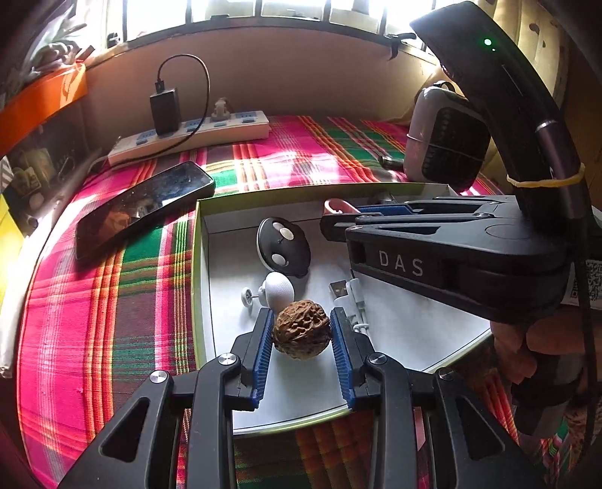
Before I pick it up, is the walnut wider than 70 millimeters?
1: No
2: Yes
1: No
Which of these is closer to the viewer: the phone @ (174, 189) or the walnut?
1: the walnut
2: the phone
1: the walnut
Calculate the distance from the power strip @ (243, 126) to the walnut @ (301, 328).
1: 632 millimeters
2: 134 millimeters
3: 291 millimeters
3: 291 millimeters
